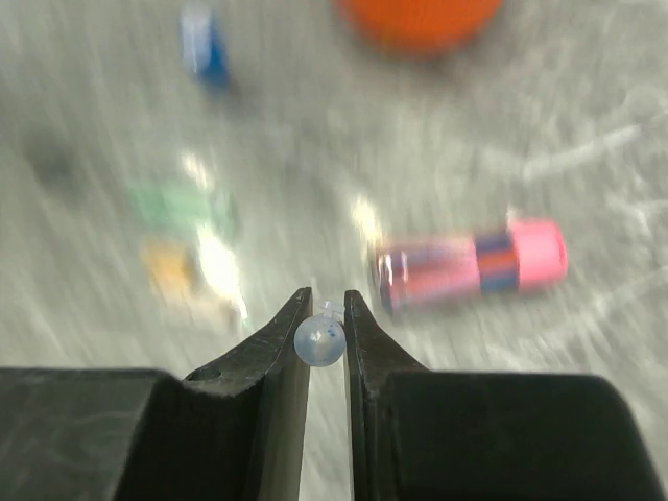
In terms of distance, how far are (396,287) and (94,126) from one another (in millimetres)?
273

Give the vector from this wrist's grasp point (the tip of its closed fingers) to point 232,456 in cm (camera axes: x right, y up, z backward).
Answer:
(-1.0, -1.0, 9.3)

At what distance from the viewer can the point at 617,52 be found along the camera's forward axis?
338 millimetres

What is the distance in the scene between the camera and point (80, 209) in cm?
31.6

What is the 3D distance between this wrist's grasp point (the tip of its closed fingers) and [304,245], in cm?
16.3

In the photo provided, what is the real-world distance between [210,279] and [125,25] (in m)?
0.233

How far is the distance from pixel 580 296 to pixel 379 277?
157mm

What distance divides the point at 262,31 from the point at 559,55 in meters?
0.249

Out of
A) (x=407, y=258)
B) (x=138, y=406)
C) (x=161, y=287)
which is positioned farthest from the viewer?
(x=161, y=287)

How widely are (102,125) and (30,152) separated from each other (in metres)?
0.060

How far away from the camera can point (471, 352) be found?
0.295 meters

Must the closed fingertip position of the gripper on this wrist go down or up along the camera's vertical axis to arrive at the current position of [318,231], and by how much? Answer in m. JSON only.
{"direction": "up", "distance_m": 0.031}

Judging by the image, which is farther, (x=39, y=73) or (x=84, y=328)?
(x=39, y=73)

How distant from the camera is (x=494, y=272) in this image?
269 mm

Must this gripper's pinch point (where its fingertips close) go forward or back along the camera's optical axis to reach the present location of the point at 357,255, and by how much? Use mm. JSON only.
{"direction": "forward", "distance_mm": 159}

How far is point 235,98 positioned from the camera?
0.332m

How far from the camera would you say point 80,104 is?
0.332 metres

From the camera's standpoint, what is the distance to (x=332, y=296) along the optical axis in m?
0.302

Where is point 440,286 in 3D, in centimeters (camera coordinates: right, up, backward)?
(6.5, -2.5, -26.9)

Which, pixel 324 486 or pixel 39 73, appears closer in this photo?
pixel 324 486

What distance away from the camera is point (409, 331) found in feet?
0.976

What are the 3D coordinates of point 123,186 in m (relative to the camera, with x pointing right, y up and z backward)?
(-0.171, 0.048, -0.319)

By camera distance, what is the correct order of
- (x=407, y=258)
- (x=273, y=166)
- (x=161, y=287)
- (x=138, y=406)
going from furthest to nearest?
(x=273, y=166)
(x=161, y=287)
(x=407, y=258)
(x=138, y=406)

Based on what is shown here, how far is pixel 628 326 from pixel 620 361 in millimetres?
27

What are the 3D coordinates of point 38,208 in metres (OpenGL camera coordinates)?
(-0.237, 0.031, -0.316)

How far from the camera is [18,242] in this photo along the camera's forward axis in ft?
1.021

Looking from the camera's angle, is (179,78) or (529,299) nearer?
(529,299)
